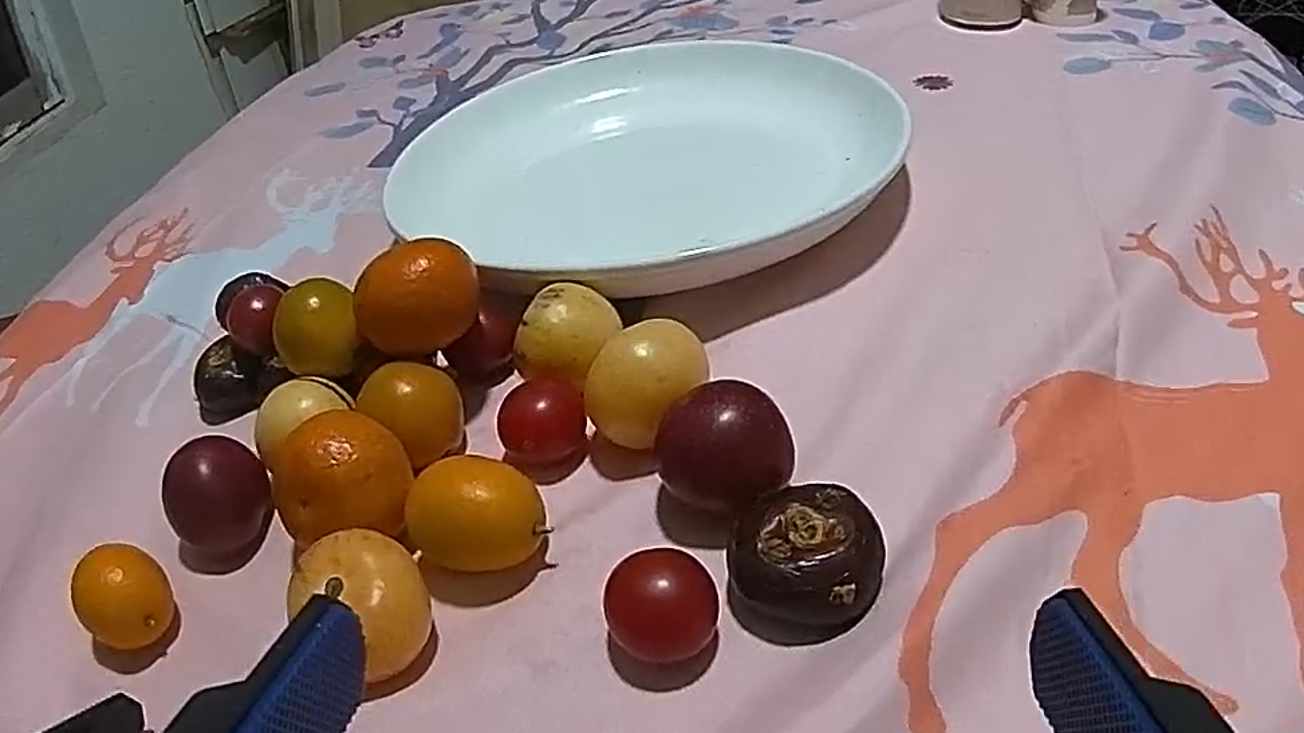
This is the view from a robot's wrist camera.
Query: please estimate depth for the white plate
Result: 41.7 centimeters
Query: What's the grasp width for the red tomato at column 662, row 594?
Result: 2.9 centimeters
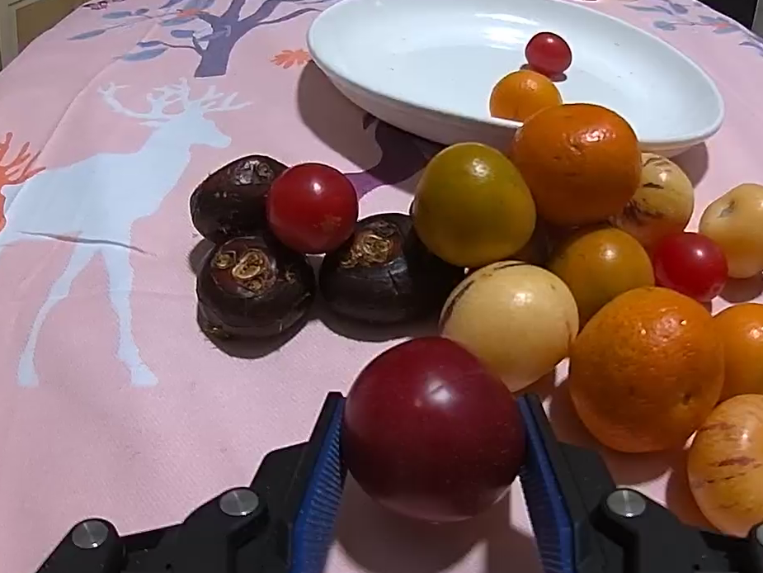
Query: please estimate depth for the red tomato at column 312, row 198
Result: 15.1 centimeters
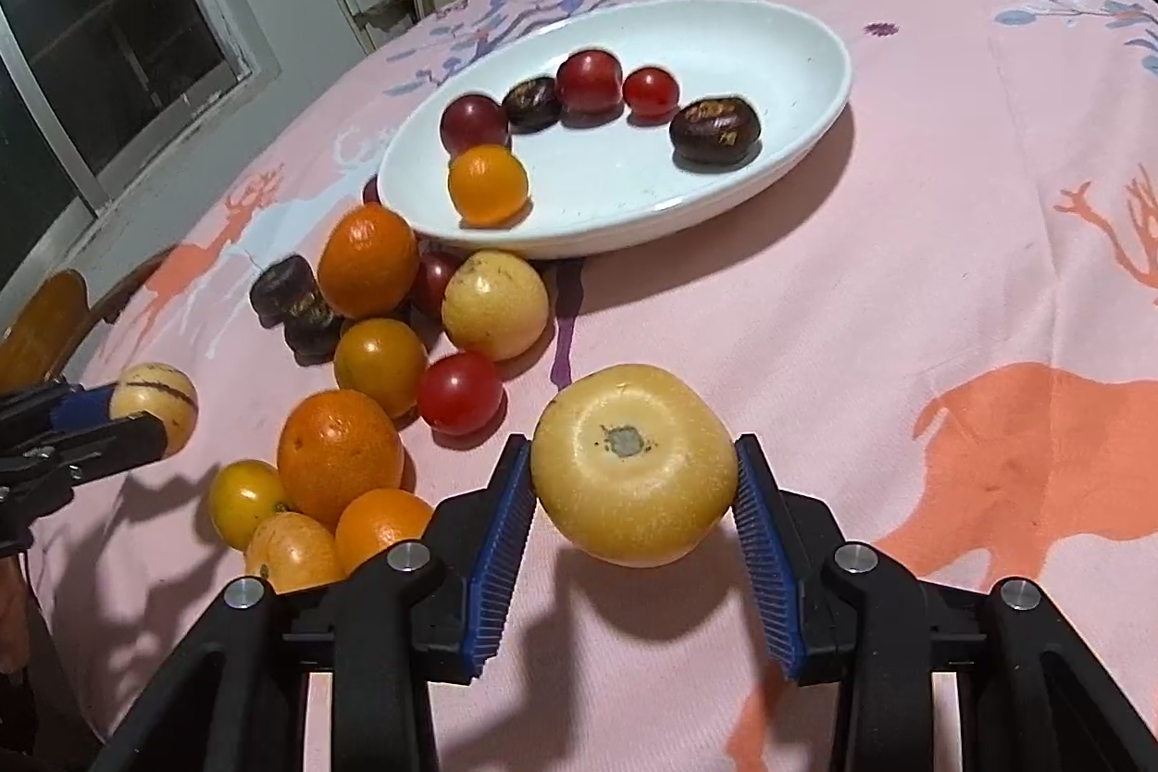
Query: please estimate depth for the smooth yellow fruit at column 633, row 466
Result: 10.5 centimeters
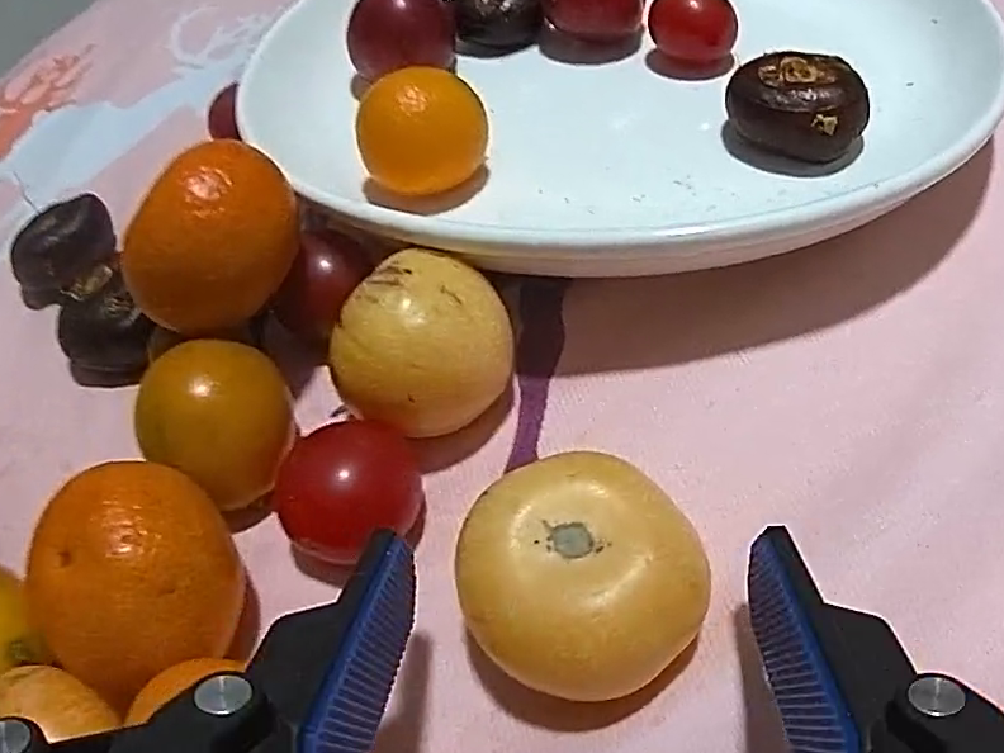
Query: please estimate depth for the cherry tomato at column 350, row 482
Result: 14.4 centimeters
